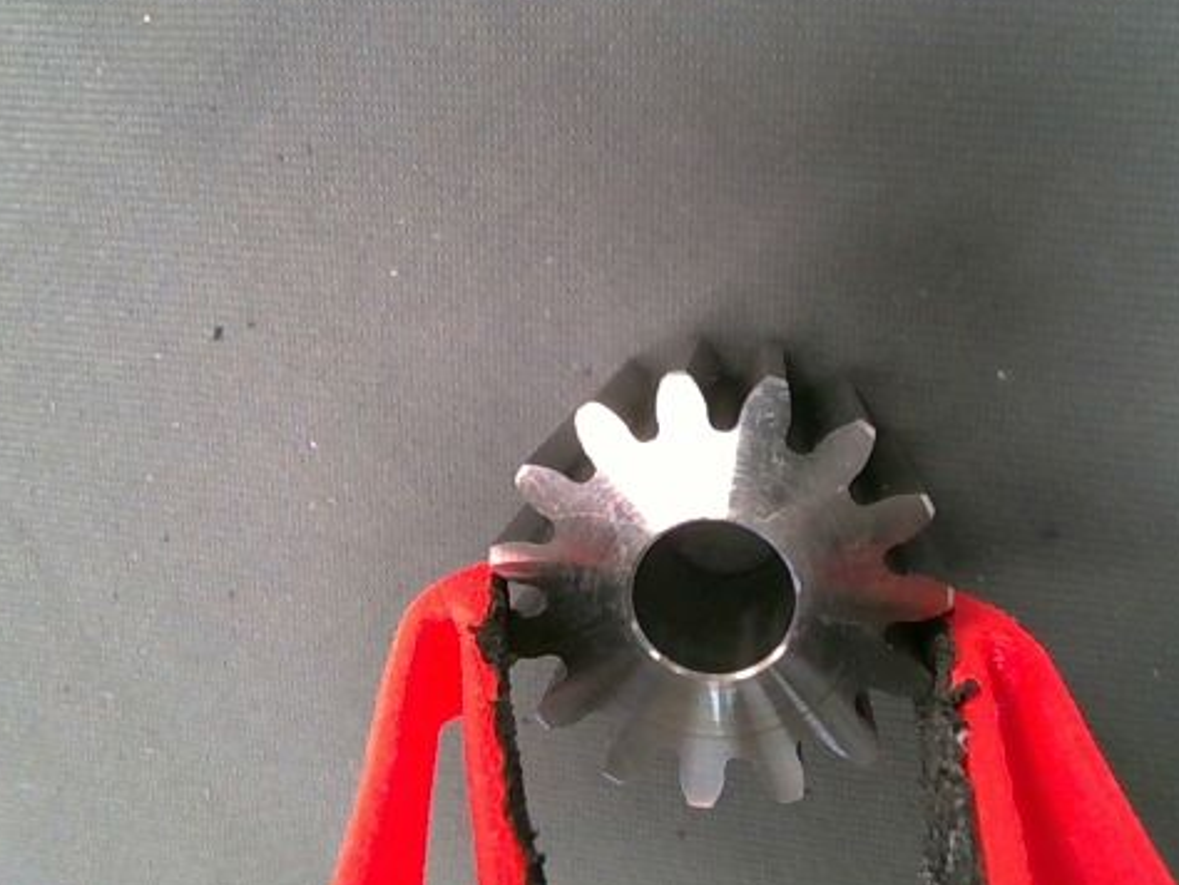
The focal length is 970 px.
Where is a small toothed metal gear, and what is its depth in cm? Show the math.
Location: (722, 587)
Opposite edges: (661, 380), (796, 799)
Size in pixels = √((796 - 661)² + (799 - 380)²) = 440 px
Physical size ≈ 4.1 cm
Depth = focal length · physical size / size in pixels = 970 · 4.1 / 440 = 9.0 cm
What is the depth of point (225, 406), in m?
0.12
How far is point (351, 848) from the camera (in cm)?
6.5
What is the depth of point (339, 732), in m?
0.13
